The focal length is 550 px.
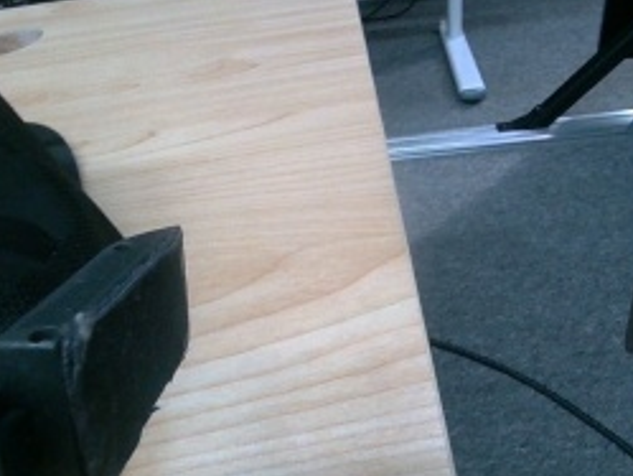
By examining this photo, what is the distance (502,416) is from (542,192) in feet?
1.779

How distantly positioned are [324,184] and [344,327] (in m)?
0.073

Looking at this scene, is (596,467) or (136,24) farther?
(596,467)

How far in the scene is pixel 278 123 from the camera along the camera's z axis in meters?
0.260

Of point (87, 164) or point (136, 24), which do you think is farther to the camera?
point (136, 24)

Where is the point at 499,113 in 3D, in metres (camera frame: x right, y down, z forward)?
(0.476, -0.323, 1.399)

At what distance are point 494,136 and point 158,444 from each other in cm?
128.5

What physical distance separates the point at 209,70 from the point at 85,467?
281 mm

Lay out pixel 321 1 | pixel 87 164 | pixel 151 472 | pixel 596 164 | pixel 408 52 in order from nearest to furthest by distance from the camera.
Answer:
pixel 151 472 < pixel 87 164 < pixel 321 1 < pixel 596 164 < pixel 408 52

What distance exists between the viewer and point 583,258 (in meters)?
0.988

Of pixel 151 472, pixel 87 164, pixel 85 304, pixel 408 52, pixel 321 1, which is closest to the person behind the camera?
pixel 85 304

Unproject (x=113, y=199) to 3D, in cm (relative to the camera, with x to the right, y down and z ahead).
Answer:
(-8.3, -1.6, 23.3)

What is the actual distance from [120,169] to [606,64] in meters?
1.219

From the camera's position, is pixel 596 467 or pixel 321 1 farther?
pixel 596 467

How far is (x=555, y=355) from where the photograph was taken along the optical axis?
0.851 metres

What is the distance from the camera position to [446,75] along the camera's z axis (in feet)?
5.221

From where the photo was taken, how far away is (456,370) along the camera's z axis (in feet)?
2.812

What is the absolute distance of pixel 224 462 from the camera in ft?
0.454

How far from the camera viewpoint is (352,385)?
149 millimetres

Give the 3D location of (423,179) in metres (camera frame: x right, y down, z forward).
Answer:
(0.243, -0.132, 1.232)

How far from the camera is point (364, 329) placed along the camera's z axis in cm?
16.2

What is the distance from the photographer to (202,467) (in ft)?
0.455

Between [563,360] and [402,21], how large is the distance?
4.794ft
